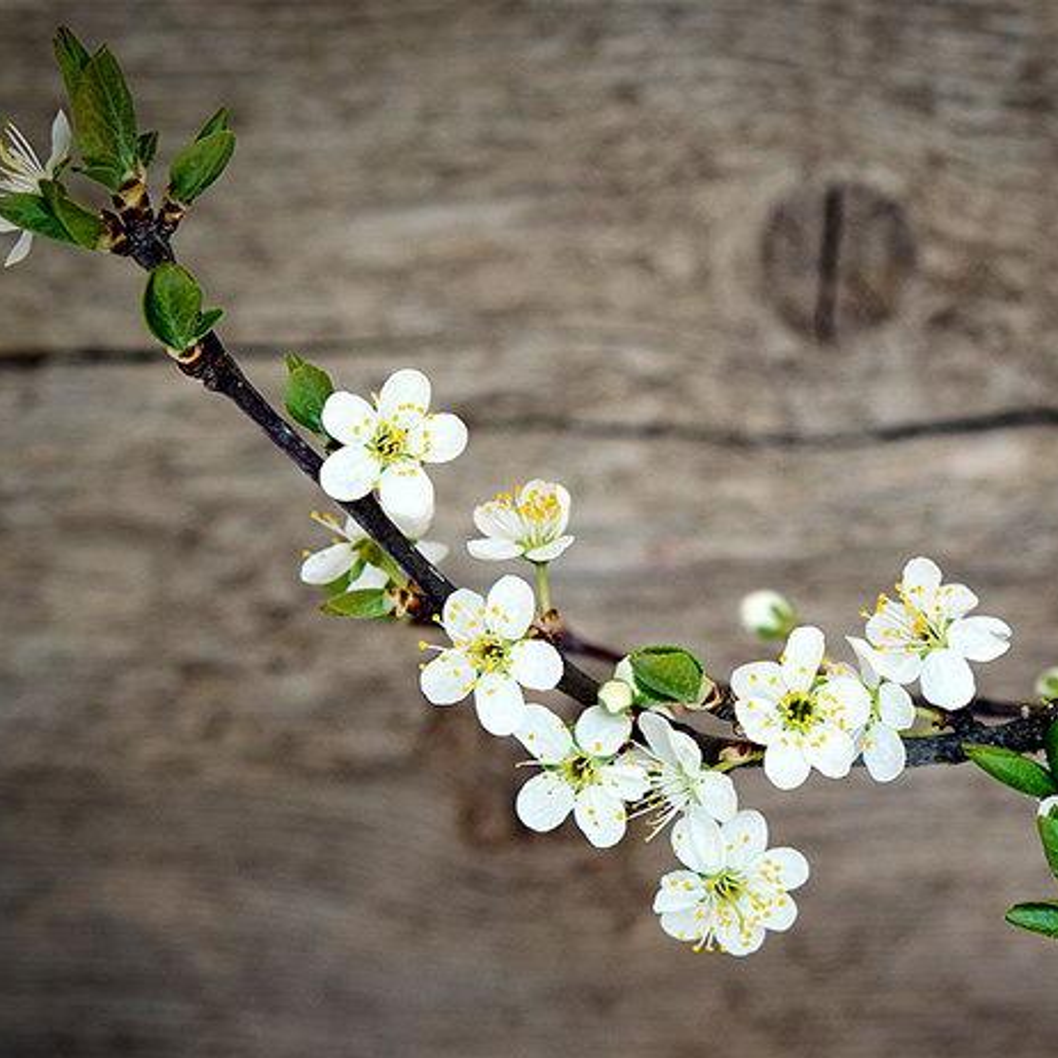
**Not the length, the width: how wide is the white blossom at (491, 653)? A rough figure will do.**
Approximately 1 inch

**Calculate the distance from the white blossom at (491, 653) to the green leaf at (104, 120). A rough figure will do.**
Approximately 4 inches

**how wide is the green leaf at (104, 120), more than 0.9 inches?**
No

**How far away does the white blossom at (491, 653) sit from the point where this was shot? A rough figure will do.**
Approximately 16 inches

